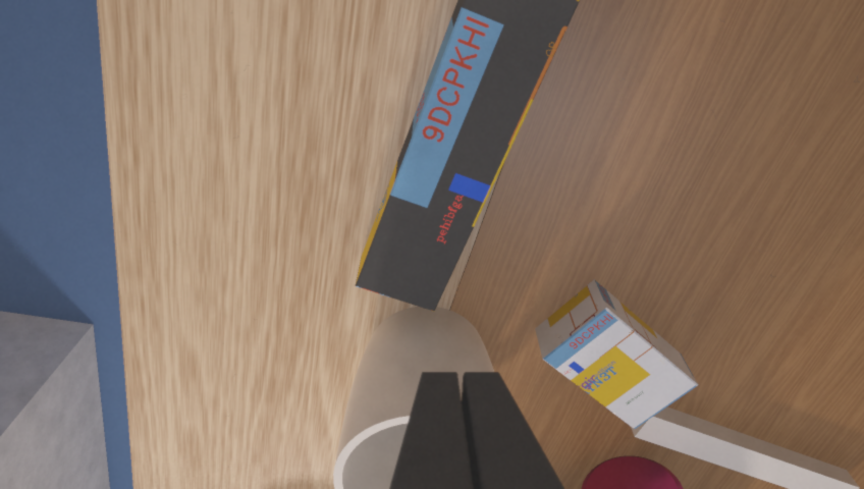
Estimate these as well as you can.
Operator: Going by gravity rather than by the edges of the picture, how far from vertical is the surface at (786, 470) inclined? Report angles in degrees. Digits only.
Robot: 90
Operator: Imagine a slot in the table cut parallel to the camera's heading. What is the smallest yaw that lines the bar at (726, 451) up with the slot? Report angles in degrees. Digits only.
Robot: 67
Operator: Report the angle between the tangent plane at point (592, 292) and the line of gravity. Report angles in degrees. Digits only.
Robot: 0
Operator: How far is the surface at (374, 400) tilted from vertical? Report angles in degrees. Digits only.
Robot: 1
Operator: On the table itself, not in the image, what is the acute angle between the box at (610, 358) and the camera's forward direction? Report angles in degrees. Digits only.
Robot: 48
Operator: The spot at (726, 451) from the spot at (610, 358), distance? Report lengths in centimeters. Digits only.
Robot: 13
